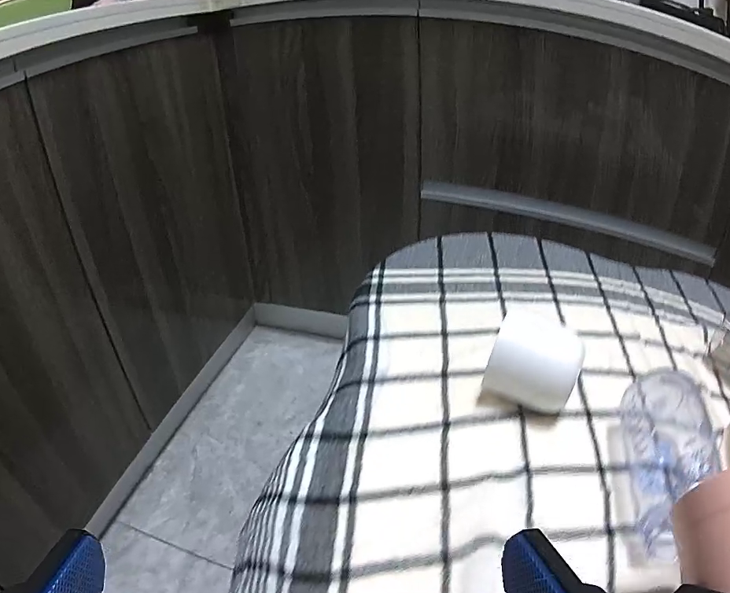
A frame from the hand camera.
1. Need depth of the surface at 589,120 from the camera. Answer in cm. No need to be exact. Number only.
71
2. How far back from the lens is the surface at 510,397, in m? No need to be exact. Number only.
0.35
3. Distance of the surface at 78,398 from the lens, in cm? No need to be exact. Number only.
60
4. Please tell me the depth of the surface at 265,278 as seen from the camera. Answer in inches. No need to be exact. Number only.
43
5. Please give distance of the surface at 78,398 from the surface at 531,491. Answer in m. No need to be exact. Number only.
0.62
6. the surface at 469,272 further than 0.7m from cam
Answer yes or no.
No.
